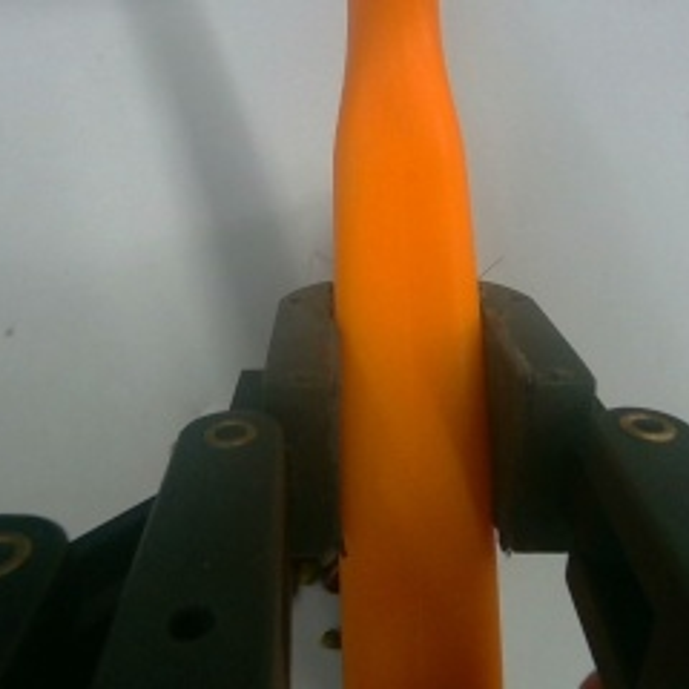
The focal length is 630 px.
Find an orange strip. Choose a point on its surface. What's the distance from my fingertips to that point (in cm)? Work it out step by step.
Where the fingertips would meet: at (403, 392), depth ≈ 11.2 cm
Orange strip: at (420, 607), depth ≈ 8.5 cm
Ahead = object depth - fingertip depth = 8.5 - 11.2 = -2.7 cm
Right of the fingertips ≈ 0.0 cm
Down from the fingertips ≈ 2.7 cm
Straight-line distance = sqrt(ahead^2 + right^2 + down^2) = sqrt((-2.7)^2 + 0.0^2 + 2.7^2) = 3.8 cm
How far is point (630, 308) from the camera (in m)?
0.183
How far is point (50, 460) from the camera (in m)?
0.135
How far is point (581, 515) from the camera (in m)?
0.077
